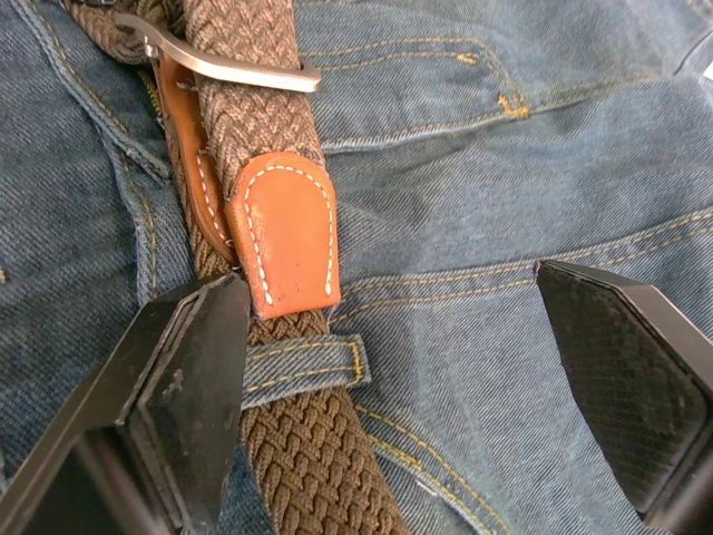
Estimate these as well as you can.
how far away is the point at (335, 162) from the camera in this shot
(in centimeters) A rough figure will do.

Around 14 centimeters

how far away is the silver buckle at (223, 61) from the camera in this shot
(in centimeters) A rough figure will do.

Around 10 centimeters

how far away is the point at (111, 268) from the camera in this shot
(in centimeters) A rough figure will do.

Around 10 centimeters

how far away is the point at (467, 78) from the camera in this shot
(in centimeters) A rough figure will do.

Around 18 centimeters

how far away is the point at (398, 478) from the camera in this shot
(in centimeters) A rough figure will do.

Around 11 centimeters

